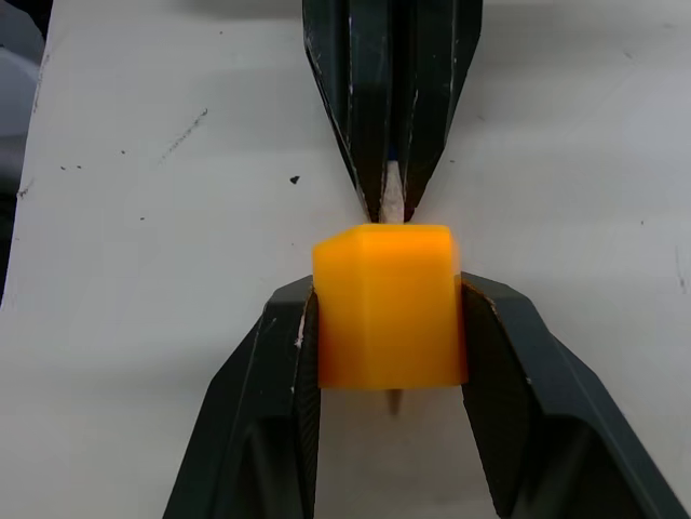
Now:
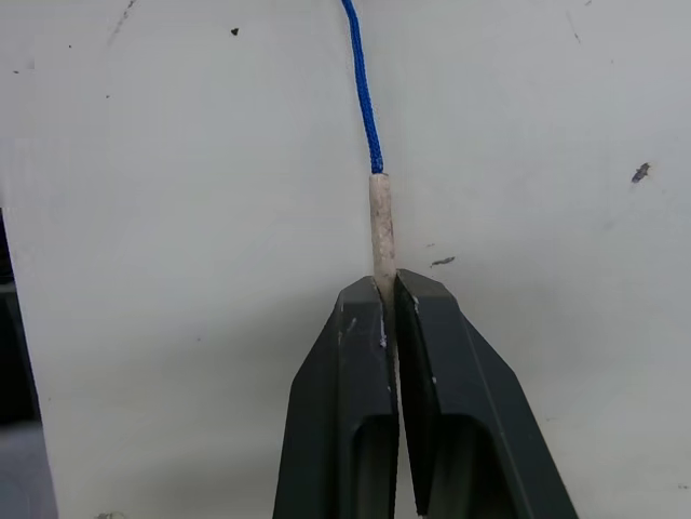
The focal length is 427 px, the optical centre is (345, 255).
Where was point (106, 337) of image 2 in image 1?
[55, 497]
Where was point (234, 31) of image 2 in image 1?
[294, 180]
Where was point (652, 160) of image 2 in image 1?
out of view
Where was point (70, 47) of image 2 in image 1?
[125, 151]
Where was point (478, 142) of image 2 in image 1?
hidden
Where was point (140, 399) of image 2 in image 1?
out of view
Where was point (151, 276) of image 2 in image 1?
[124, 440]
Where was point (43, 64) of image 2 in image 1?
[93, 163]
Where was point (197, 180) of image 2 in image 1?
[204, 343]
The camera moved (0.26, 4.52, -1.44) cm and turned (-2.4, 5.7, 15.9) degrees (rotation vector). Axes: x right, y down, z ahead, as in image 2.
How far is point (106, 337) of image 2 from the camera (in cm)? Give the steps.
Match in image 1: (55, 497)
Lens distortion: small
Without the rotation = (55, 497) rotated by (2.4, -5.7, -15.9) degrees = (79, 567)
Disparity in y = 567 - 337 = 230 px
Pixels from centre = 567 - 255 = 312 px
Depth = (focal length * move down - pixels from centre * move ahead) / disparity = (427 * 4.52 - 312 * (-1.44)) / 230 = (1930.04 - (-449.28)) / 230 = 2379.32 / 230 = 10.3 cm
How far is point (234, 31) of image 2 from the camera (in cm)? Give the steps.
Match in image 1: (294, 180)
Lens distortion: small
Without the rotation = (294, 180) rotated by (2.4, -5.7, -15.9) degrees = (228, 183)
Disparity in y = 183 - 31 = 152 px
Pixels from centre = 183 - 255 = -72 px
Depth = (focal length * move down - pixels from centre * move ahead) / disparity = (427 * 4.52 - (-72) * (-1.44)) / 152 = (1930.04 - 103.68) / 152 = 1826.36 / 152 = 12.0 cm
